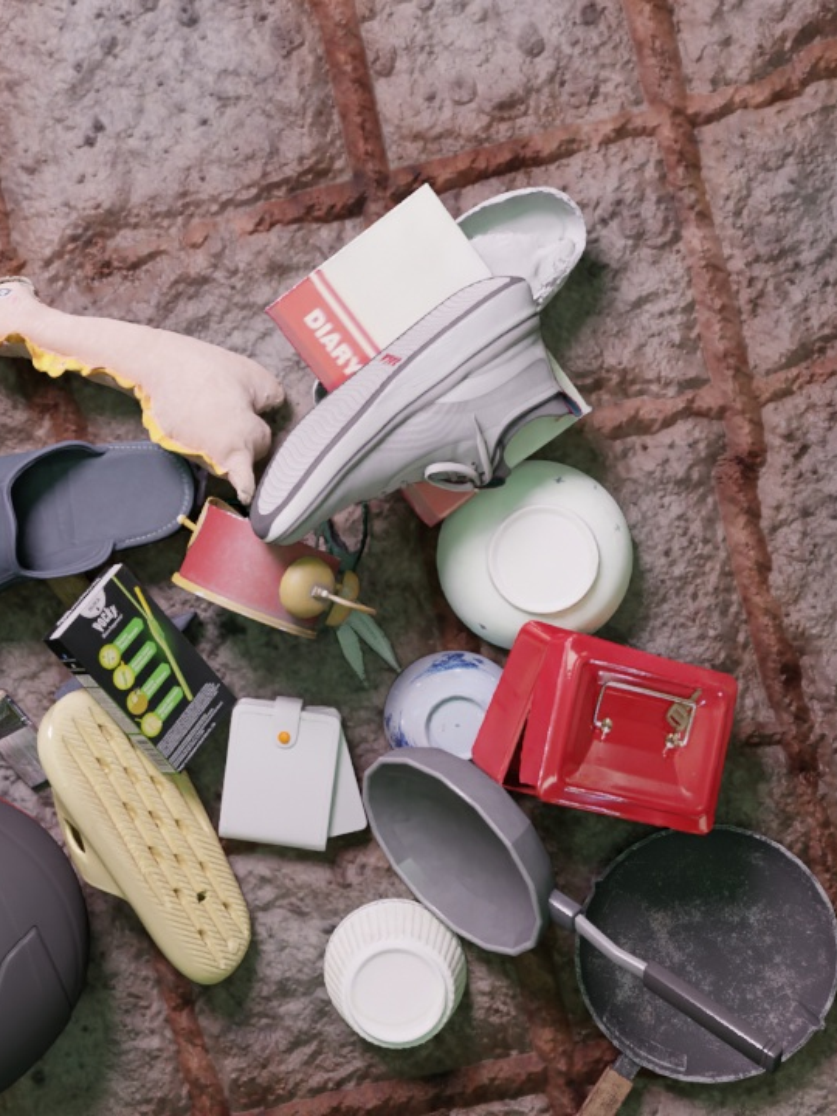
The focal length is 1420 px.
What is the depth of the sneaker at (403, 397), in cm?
102.0
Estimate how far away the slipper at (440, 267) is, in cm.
109.0
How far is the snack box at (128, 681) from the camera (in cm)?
108.8
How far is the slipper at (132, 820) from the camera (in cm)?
112.1
